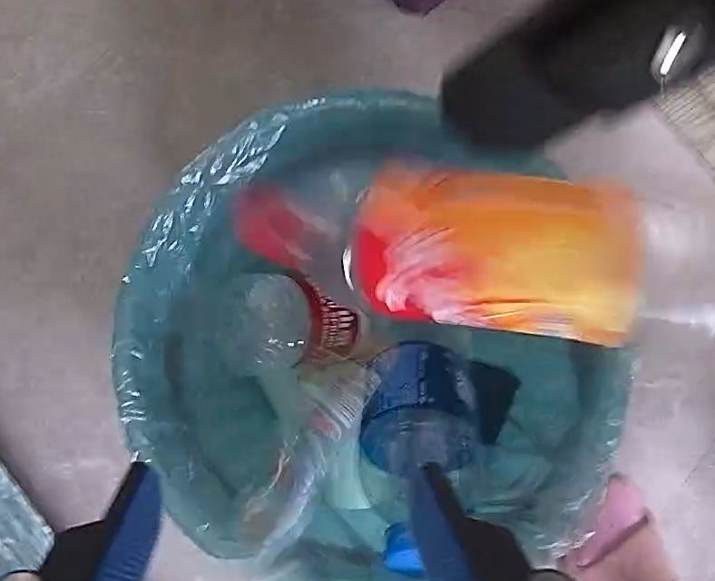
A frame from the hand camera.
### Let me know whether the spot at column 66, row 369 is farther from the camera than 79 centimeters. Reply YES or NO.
NO.

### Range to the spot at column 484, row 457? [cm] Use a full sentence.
By my estimate, the spot at column 484, row 457 is 32.0 centimeters from the camera.

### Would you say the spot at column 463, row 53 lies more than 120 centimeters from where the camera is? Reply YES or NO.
NO.

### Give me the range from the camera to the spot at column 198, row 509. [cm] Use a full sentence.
Seen from the camera, the spot at column 198, row 509 lies at a depth of 22.5 centimeters.

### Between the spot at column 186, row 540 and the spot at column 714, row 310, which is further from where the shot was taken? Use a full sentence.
Of the spot at column 714, row 310 and the spot at column 186, row 540, the camera is farther from the spot at column 714, row 310.

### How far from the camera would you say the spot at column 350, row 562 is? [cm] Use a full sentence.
Seen from the camera, the spot at column 350, row 562 lies at a depth of 25.2 centimeters.

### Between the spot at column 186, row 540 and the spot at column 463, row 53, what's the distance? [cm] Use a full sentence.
From the spot at column 186, row 540 to the spot at column 463, row 53 it is 57.6 centimeters.

